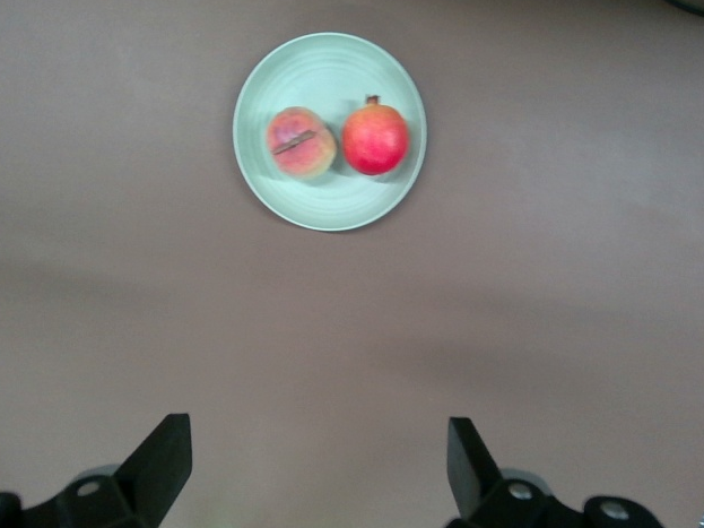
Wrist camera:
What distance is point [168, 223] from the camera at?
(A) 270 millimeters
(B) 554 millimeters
(B) 554 millimeters
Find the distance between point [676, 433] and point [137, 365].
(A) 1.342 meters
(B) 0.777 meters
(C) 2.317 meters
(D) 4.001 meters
(B) 0.777 meters
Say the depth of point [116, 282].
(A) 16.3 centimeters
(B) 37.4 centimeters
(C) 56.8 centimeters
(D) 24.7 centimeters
(C) 56.8 centimeters
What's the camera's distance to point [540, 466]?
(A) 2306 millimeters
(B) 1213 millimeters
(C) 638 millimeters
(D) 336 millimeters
(C) 638 millimeters
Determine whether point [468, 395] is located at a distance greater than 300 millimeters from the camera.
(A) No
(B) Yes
(B) Yes
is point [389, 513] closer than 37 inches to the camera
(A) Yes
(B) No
(A) Yes
